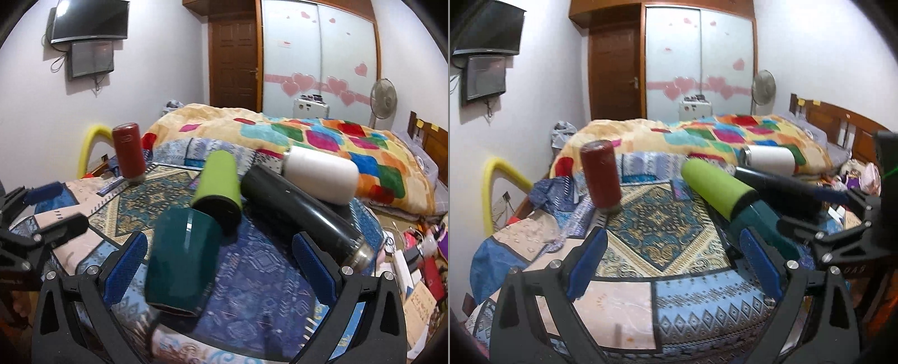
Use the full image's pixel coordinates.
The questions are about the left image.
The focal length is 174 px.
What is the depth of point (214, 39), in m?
2.036
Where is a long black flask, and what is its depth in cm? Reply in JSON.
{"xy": [302, 215], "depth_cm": 17.3}
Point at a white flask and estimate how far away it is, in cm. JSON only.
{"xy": [322, 175], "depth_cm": 23.9}
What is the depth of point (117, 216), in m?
0.253
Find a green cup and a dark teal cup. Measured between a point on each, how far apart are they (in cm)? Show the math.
Green cup: at (221, 182), depth ≈ 22.1 cm
Dark teal cup: at (182, 260), depth ≈ 12.2 cm
Difference across the image ≈ 6.9 cm
Depth difference = 22.1 − 12.2 = 9.9 cm
Distance = √(difference across the image² + depth difference²) = √(6.9² + 9.9²) = 12.1 cm
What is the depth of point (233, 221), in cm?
20.6
